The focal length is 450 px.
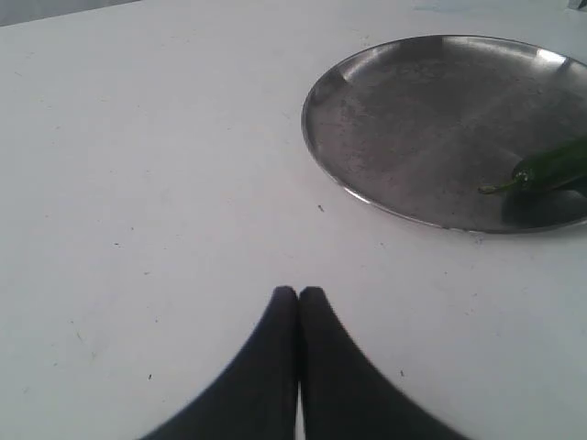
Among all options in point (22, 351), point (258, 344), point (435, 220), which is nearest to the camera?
point (258, 344)

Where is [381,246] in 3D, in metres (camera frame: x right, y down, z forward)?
(0.054, 0.028, 0.276)

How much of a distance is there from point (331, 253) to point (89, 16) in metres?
0.534

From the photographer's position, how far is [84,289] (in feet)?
0.880

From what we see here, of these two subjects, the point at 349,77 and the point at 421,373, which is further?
the point at 349,77

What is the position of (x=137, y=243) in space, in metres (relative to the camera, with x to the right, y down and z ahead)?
(-0.100, 0.028, 0.293)

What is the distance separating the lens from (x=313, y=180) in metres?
0.327

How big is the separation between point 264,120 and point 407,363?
9.48 inches

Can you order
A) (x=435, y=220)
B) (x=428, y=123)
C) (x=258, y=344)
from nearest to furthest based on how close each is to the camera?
(x=258, y=344) → (x=435, y=220) → (x=428, y=123)

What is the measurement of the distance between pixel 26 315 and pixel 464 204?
10.75 inches

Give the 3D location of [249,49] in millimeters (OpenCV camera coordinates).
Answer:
(-48, -167, 503)

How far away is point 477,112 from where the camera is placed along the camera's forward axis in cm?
37.0

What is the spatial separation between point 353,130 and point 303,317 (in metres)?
0.285

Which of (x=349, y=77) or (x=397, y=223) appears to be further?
(x=349, y=77)

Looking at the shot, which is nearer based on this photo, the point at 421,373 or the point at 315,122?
the point at 421,373

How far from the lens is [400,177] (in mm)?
321

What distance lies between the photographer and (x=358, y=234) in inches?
11.22

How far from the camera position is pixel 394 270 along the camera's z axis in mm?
262

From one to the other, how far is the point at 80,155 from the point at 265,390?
35.1 cm

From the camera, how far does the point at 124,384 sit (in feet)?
0.732

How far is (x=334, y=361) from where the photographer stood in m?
0.081

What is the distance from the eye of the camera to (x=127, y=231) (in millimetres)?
302

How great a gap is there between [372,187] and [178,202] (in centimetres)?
13.7
